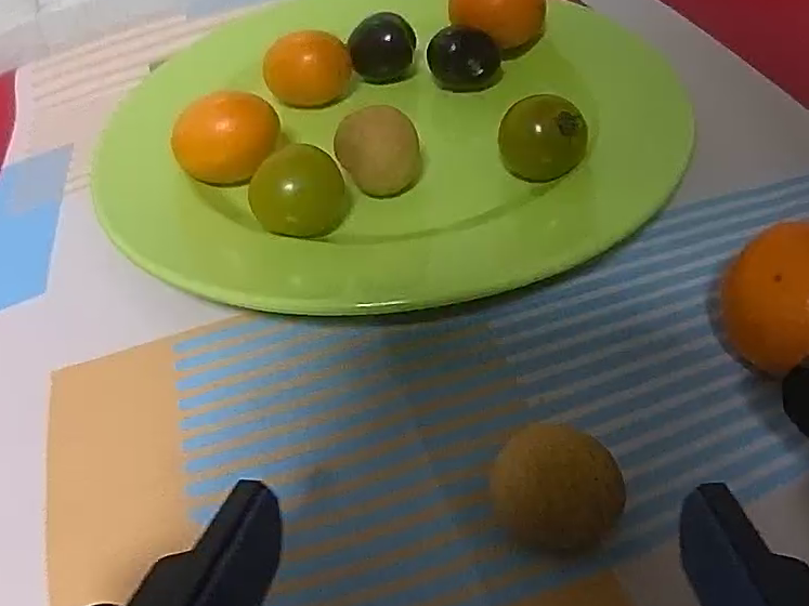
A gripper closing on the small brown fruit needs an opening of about 2.9 cm.
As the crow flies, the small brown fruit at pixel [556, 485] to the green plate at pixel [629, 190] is 10.2 cm.
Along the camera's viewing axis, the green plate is 19.2 cm out.
